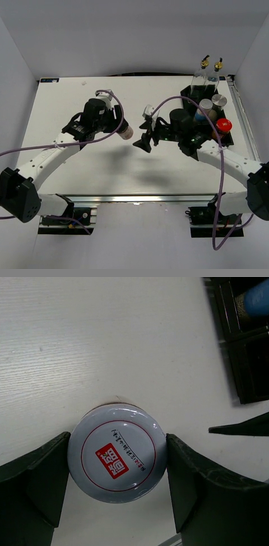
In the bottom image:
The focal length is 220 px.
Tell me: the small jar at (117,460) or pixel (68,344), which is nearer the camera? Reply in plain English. Out of the small jar at (117,460) and pixel (68,344), closest to the camera is the small jar at (117,460).
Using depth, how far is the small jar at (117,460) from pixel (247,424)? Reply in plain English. From the small jar at (117,460) to pixel (247,424) it is 4.1 inches.
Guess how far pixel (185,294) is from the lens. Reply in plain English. Pixel (185,294) has a depth from the camera of 16.1 inches.
